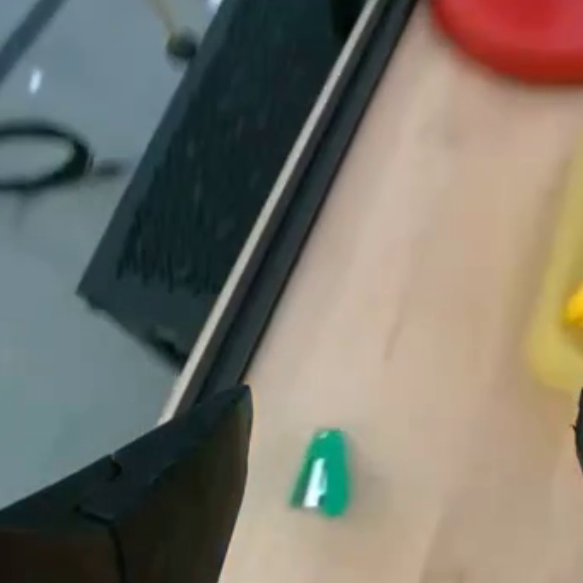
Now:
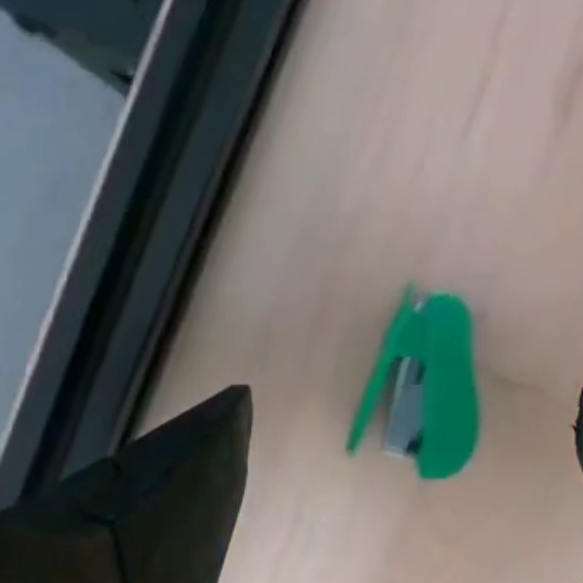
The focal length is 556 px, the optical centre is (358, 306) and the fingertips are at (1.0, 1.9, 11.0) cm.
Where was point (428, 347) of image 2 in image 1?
[327, 453]
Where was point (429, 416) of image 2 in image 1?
[328, 487]
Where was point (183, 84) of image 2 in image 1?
[224, 349]
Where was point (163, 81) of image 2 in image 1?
[216, 343]
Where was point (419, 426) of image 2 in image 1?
[324, 492]
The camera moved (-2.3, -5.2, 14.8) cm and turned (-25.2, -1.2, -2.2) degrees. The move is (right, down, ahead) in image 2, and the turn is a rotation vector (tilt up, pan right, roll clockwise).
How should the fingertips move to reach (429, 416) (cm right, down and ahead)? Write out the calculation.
In image 1: (328, 487)
Lens distortion: small
Without the rotation = (328, 487) rotated by (25.2, 1.2, 2.2) degrees = (339, 235)
Shift in y = 235 - 416 = -181 px
Pixels from centre = 235 - 306 = -71 px
Depth = (focal length · move down - pixels from centre · move ahead) / shift = (556 · (-5.2) - (-71) · 14.8) / (-181) = (-2891.2 - (-1050.8)) / (-181) = -1840.4 / (-181) = 10.2 cm
Right of the camera = (x - centre x) · depth / focal length = (429 - 358) · 10.2 / 556 = 1.3 cm
Down from the camera = (y - centre y) · depth / focal length = (416 - 306) · 10.2 / 556 = 2.0 cm
Offset = (right, down, depth) - fingertips = (1.3, 2.0, 10.2) - (1.0, 1.9, 11.0) = (0.3, 0.1, -0.8) cm
Between the fingers? yes
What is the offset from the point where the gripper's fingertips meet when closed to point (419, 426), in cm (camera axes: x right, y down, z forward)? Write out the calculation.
In image 1: (324, 492)
Lens distortion: small
Without the rotation = (324, 492) rotated by (25.2, 1.2, 2.2) degrees = (335, 239)
Shift in y = 239 - 426 = -187 px
Pixels from centre = 239 - 306 = -67 px
Depth = (focal length · move down - pixels from centre · move ahead) / shift = (556 · (-5.2) - (-67) · 14.8) / (-187) = (-2891.2 - (-991.6)) / (-187) = -1899.6 / (-187) = 10.2 cm
Right of the camera = (x - centre x) · depth / focal length = (419 - 358) · 10.2 / 556 = 1.1 cm
Down from the camera = (y - centre y) · depth / focal length = (426 - 306) · 10.2 / 556 = 2.2 cm
Offset = (right, down, depth) - fingertips = (1.1, 2.2, 10.2) - (1.0, 1.9, 11.0) = (0.1, 0.3, -0.8) cm
Between the fingers? yes
